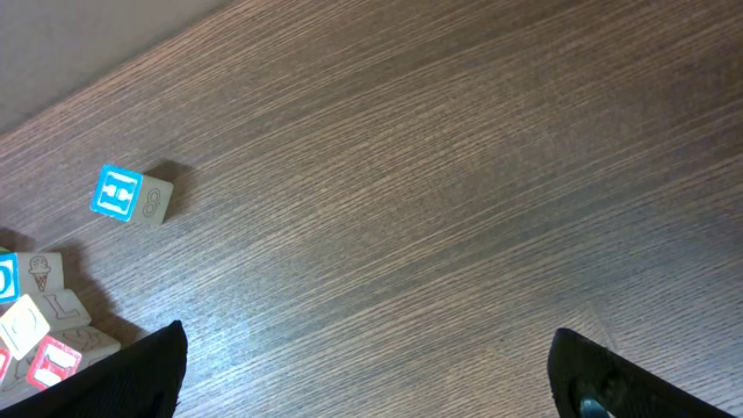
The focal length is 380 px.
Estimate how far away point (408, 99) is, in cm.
24.0
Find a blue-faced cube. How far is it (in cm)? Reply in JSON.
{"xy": [132, 195], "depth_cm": 22.8}
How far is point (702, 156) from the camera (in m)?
0.211
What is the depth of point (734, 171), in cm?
20.8
